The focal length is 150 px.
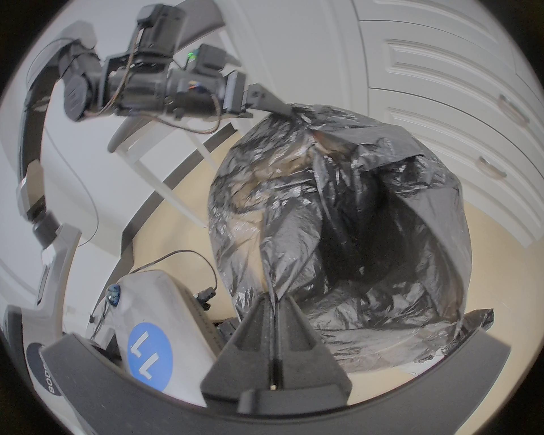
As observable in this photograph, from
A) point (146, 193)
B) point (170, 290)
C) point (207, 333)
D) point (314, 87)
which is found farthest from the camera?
point (146, 193)

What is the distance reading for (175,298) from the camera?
0.178 meters

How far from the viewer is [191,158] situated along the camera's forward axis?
3.065 feet

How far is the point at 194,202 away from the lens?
0.709 meters

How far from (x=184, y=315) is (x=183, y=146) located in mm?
1070

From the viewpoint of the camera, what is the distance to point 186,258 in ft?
1.711

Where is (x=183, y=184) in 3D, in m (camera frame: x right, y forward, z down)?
(-0.603, 0.897, -0.231)

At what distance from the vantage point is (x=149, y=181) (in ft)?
1.173

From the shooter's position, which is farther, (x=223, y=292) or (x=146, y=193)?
(x=146, y=193)

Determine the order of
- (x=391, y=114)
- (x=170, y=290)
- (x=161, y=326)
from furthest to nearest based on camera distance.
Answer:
(x=391, y=114), (x=170, y=290), (x=161, y=326)

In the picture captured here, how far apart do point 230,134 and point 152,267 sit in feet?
3.452

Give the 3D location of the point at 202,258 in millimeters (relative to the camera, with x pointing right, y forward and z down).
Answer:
(-249, 490, 147)

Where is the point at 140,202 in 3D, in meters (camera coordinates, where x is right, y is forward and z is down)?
(-0.901, 0.793, -0.106)

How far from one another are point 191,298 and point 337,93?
630 mm

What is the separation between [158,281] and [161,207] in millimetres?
890

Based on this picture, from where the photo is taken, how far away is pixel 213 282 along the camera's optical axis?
0.424m

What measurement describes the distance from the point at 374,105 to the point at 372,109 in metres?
0.014

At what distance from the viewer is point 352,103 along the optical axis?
335 mm

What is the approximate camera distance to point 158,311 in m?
0.149

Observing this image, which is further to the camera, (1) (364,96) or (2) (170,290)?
(1) (364,96)

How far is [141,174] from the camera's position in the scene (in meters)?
0.329

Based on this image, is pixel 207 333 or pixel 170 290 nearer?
pixel 207 333

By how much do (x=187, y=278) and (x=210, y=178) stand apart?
21.69 inches
